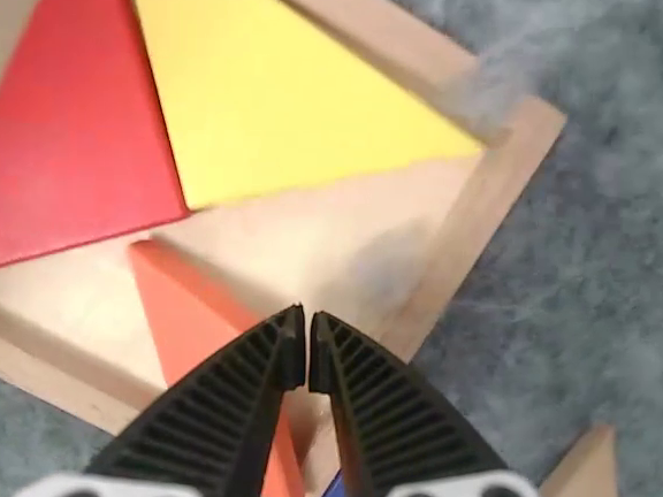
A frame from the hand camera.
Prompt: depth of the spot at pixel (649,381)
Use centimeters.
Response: It's 14.0 centimeters away.

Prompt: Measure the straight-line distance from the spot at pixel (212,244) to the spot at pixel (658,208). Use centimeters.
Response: Estimated: 11.1 centimeters.

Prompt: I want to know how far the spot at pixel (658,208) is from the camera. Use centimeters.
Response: Its depth is about 13.1 centimeters.

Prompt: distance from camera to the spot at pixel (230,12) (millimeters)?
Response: That's 112 millimeters.

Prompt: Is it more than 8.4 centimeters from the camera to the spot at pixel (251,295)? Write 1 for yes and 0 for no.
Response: 1

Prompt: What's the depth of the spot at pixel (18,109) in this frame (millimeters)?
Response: It's roughly 115 millimeters from the lens.

